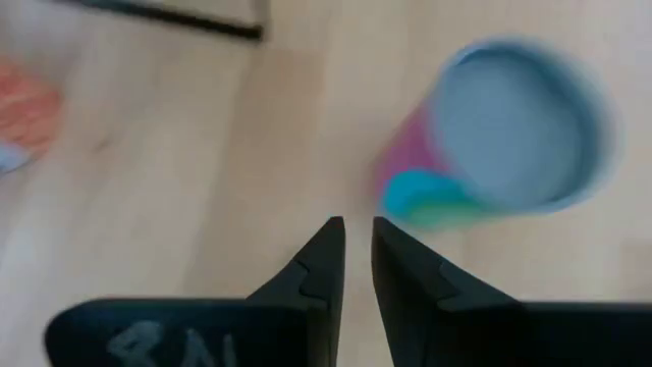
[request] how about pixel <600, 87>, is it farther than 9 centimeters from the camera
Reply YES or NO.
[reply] YES
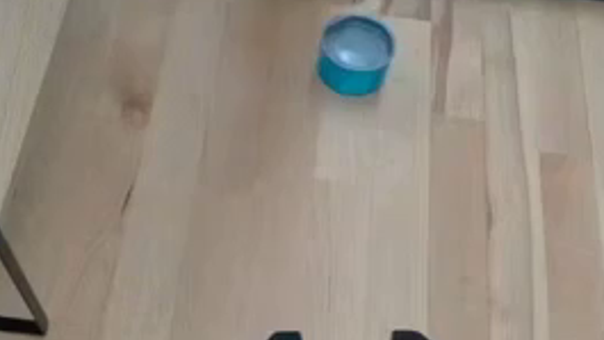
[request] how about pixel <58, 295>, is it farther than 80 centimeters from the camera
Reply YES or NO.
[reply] NO
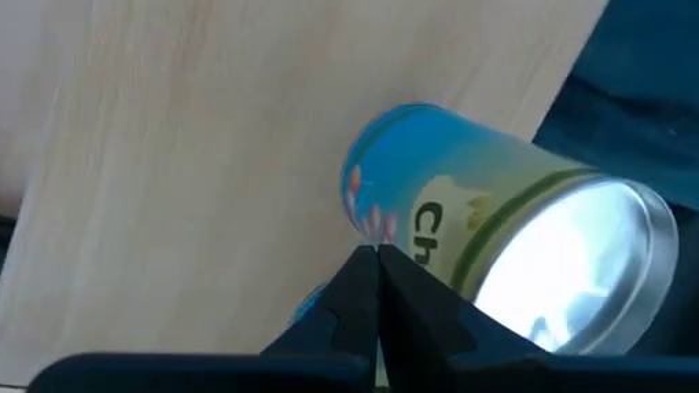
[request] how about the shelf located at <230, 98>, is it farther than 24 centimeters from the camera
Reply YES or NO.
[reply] NO
